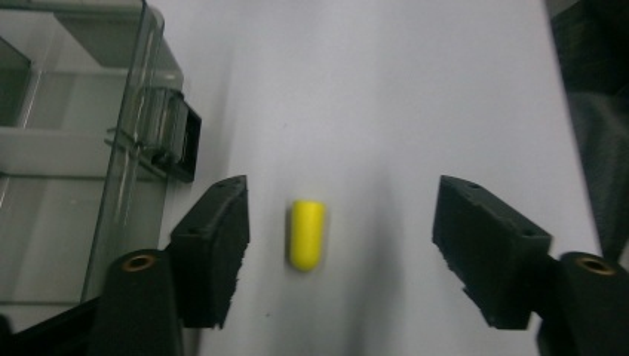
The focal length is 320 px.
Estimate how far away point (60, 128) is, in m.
0.13
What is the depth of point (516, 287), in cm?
6.5
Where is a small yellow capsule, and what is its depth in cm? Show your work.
Pixel: (307, 235)
Edges: (304, 270), (308, 201)
Span in pixels = √((308 − 304)² + (270 − 201)²) = 69 px
Actual span ≈ 2.5 cm
Depth = focal length × actual span ÷ span in pixels = 320 × 2.5 ÷ 69 = 11.6 cm
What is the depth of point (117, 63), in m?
0.13
